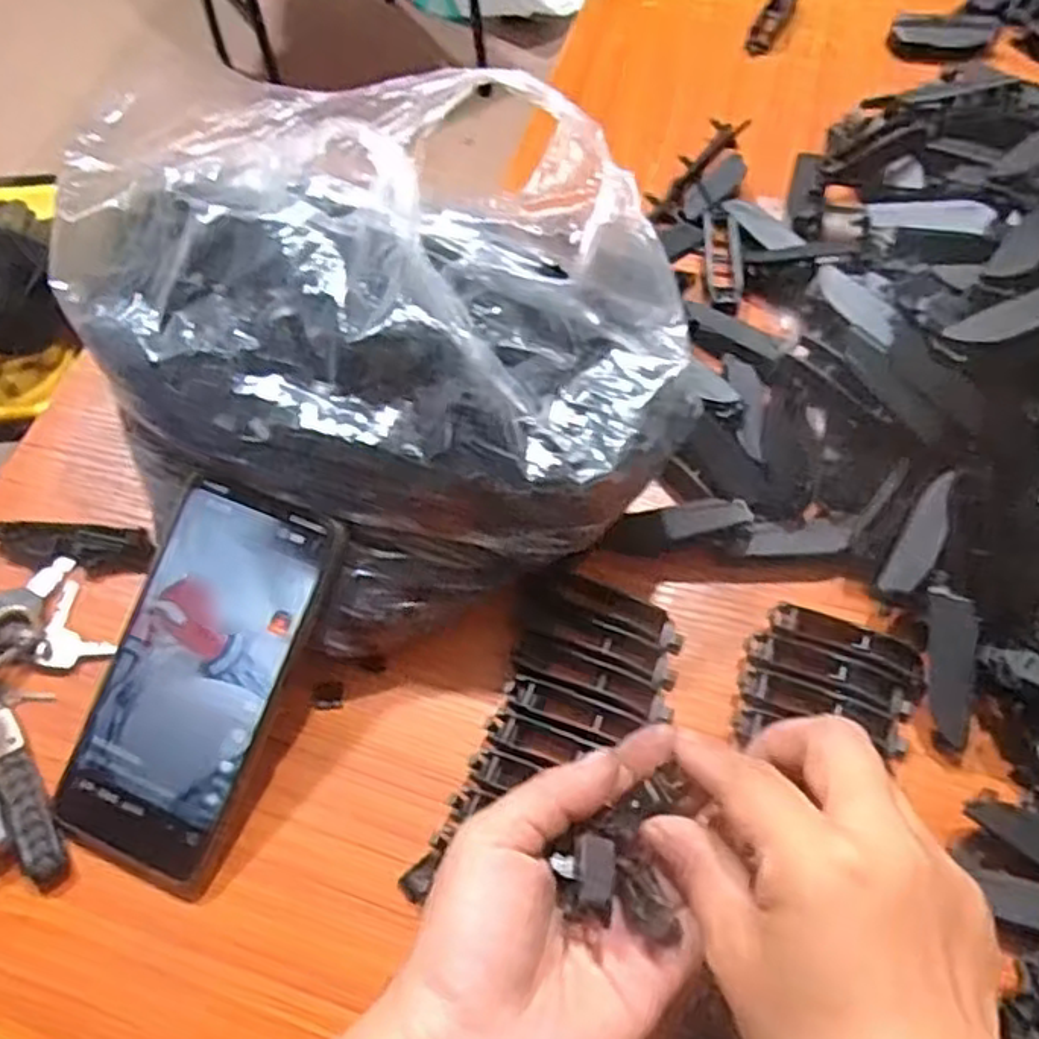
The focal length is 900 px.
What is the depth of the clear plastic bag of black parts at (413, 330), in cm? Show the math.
Edge pixels: (66, 314), (687, 318)
Real span parallel to the image plane ≈ 30.3 cm
Span in pixels = √((687 - 66)² + (318 - 314)²) = 621 px
Distance = focal length × real span / span in pixels = 900 × 30.3 / 621 = 43.9 cm
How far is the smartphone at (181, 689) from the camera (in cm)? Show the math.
Edge pixels: (274, 503), (121, 866)
Real span parallel to the image plane ≈ 17.2 cm
Span in pixels = √((274 - 121)² + (866 - 503)²) = 394 px
Distance = focal length × real span / span in pixels = 900 × 17.2 / 394 = 39.3 cm
